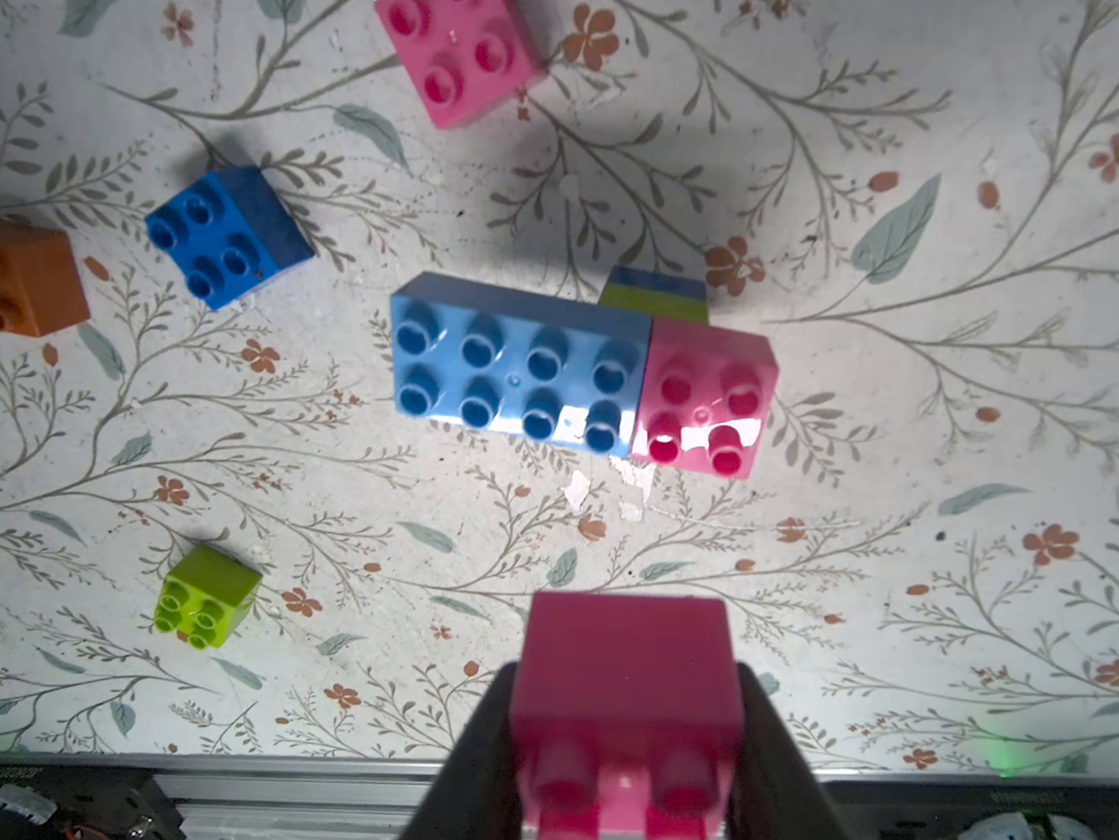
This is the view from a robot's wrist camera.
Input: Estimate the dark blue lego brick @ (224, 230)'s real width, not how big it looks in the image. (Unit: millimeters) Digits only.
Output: 36
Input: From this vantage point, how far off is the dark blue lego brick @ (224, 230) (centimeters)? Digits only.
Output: 17
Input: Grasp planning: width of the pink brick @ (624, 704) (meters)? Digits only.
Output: 0.03
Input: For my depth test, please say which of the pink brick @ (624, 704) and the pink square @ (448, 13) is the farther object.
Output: pink square
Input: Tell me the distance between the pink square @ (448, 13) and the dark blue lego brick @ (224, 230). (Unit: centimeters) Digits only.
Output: 10
